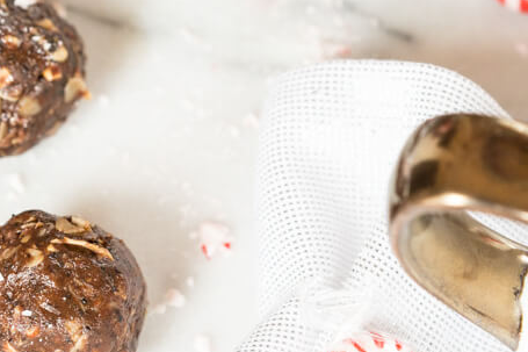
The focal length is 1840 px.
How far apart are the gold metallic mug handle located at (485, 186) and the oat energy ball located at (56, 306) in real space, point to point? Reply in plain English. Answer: Close to 119 millimetres.
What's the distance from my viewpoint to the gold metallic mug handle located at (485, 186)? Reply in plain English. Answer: Estimated at 272 millimetres.
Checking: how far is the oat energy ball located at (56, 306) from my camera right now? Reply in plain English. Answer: 363 millimetres or so.
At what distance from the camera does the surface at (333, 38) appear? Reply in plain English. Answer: That's 409 millimetres.
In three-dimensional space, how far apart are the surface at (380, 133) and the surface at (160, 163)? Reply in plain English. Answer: The distance is about 57 millimetres.
